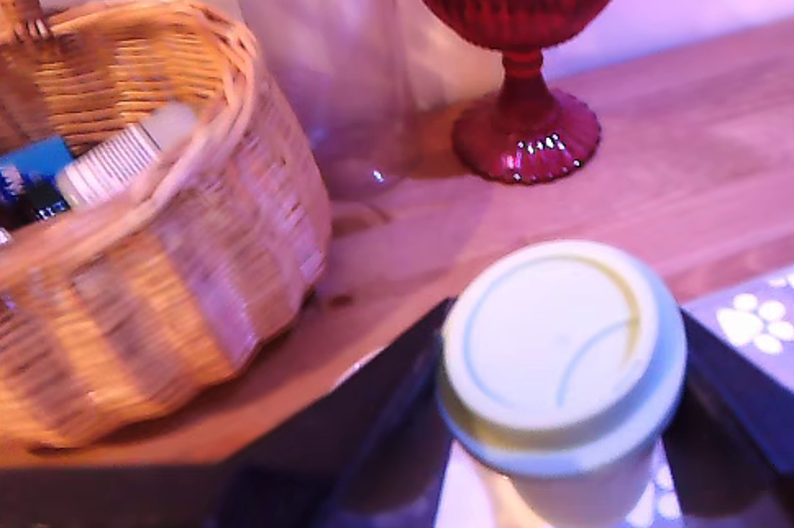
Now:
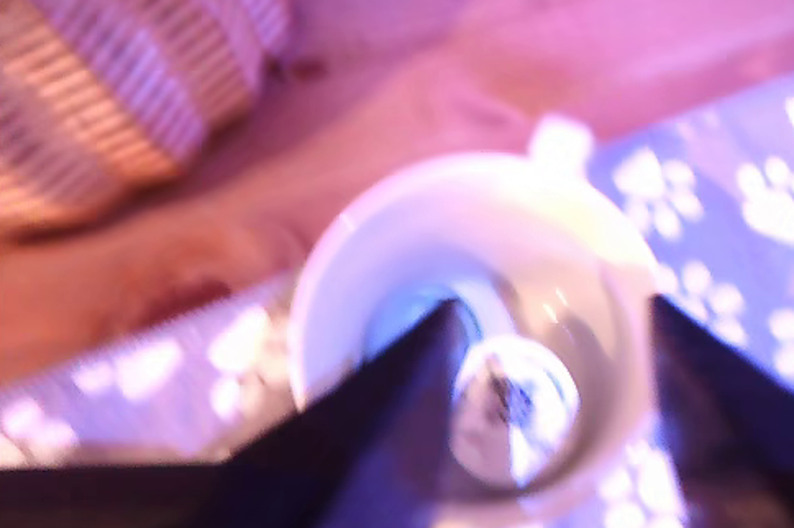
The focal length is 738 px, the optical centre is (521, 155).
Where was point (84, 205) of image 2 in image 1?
[164, 399]
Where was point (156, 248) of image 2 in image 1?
[208, 444]
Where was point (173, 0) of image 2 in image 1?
[246, 242]
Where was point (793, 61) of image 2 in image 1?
[722, 279]
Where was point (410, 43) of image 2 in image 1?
[418, 277]
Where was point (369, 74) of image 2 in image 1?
[385, 302]
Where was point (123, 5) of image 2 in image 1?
[213, 244]
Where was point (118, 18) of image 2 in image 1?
[209, 253]
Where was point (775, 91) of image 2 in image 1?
[709, 303]
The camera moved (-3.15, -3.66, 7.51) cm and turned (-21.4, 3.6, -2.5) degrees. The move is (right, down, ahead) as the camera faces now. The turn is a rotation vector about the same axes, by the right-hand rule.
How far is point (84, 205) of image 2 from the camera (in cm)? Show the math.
Match in image 1: (164, 399)
Lens distortion: small
Without the rotation = (164, 399) rotated by (21.4, -3.6, 2.5) degrees = (119, 102)
Disparity in y = 102 - 205 = -103 px
Pixels from centre = 102 - 155 = -53 px
Depth = (focal length * move down - pixels from centre * move ahead) / disparity = (738 * (-3.66) - (-53) * 7.51) / (-103) = (-2701.08 - (-398.03)) / (-103) = -2303.05 / (-103) = 22.4 cm
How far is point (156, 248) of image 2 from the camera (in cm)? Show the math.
Match in image 1: (208, 444)
Lens distortion: small
Without the rotation = (208, 444) rotated by (21.4, -3.6, 2.5) degrees = (169, 145)
Disparity in y = 145 - 248 = -103 px
Pixels from centre = 145 - 155 = -10 px
Depth = (focal length * move down - pixels from centre * move ahead) / disparity = (738 * (-3.66) - (-10) * 7.51) / (-103) = (-2701.08 - (-75.1)) / (-103) = -2625.98 / (-103) = 25.5 cm
